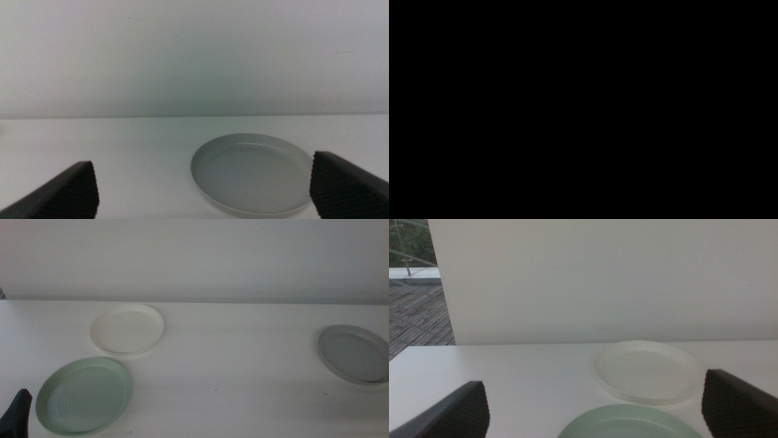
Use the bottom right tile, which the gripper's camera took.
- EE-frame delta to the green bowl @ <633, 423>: Right by 2 in / down by 7 in / forward by 8 in.
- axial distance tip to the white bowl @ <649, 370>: 13 in.
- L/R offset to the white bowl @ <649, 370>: Right by 5 in.
